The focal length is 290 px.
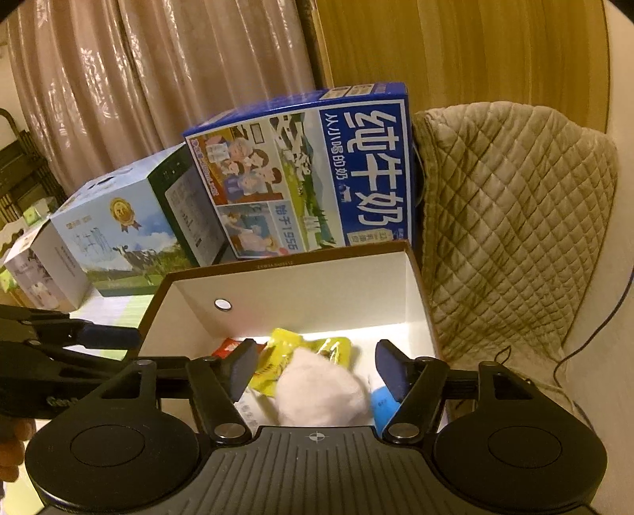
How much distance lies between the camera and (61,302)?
0.456 meters

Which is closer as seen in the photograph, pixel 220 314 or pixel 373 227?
pixel 220 314

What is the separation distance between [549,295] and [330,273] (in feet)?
1.555

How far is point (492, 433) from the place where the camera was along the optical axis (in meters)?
0.051

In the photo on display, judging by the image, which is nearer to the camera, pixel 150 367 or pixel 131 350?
pixel 150 367

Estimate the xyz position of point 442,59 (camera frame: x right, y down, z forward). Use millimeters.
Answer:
(168, -287, 293)

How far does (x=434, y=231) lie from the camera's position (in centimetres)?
39.5

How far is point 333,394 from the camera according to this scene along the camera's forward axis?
0.769 ft

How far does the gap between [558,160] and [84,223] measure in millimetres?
742

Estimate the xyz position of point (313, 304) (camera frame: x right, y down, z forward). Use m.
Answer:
(-0.003, 0.030, 0.303)

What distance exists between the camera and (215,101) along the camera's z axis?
108.6 cm

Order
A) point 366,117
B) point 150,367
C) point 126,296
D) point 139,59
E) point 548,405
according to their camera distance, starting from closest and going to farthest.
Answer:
point 548,405 < point 150,367 < point 366,117 < point 126,296 < point 139,59

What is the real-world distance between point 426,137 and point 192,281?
313 millimetres

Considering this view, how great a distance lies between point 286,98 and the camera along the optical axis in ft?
1.074

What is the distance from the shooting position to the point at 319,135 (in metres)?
0.297

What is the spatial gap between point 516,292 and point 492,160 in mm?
257

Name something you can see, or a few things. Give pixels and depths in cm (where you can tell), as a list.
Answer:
- blue tube (382, 400): 23.7 cm
- yellow snack pouch (285, 357)
- red candy packet (228, 348)
- white cloth (321, 392): 23.5 cm
- cow (137, 258): 40.6 cm

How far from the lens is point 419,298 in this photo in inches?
8.71
